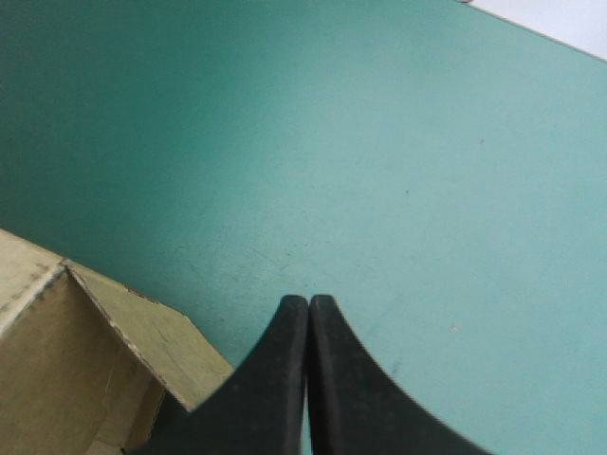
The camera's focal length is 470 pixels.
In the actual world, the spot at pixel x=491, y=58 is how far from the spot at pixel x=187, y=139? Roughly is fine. 12 inches
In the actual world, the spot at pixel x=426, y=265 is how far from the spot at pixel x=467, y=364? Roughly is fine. 3 inches
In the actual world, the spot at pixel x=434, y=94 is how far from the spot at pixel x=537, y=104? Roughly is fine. 4 inches
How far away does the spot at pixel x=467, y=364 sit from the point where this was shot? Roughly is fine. 15 inches
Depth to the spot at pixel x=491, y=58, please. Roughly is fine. 18 inches
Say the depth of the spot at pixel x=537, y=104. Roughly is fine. 18 inches
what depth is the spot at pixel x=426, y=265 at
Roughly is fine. 15 inches
